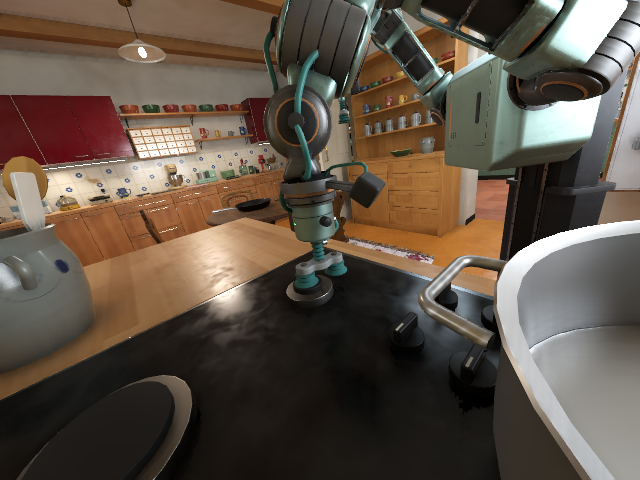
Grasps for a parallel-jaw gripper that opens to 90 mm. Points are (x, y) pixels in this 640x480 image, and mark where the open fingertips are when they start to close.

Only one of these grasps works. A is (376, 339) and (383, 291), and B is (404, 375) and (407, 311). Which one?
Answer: B

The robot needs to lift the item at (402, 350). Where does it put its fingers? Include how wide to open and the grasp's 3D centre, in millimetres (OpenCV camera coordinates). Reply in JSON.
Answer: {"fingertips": [[377, 335], [438, 342]], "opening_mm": 53, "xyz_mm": [81, 92, 216]}

